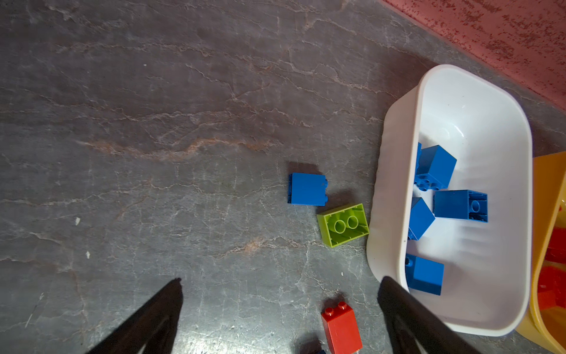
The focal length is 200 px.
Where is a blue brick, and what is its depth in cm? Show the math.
Location: (457, 204)
Opposite edges: (459, 218), (463, 190)
Span in pixels = √((463 − 459)² + (218 − 190)²) = 28 px
True span ≈ 3.1 cm
Distance = focal length × true span ÷ span in pixels = 200 × 3.1 ÷ 28 = 22.1 cm
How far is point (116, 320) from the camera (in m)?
0.174
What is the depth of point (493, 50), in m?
0.333
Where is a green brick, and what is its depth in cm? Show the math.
Location: (342, 223)
Opposite edges: (320, 231), (366, 218)
Span in pixels = √((366 − 320)² + (231 − 218)²) = 48 px
True span ≈ 5.4 cm
Distance = focal length × true span ÷ span in pixels = 200 × 5.4 ÷ 48 = 22.5 cm
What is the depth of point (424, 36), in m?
0.300
